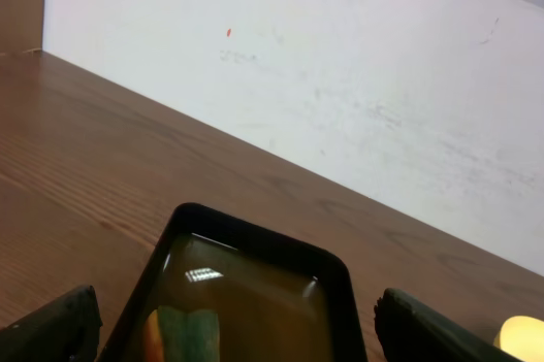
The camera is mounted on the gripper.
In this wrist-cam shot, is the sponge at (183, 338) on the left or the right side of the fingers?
left
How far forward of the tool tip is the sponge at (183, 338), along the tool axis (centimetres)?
about 9.2 centimetres
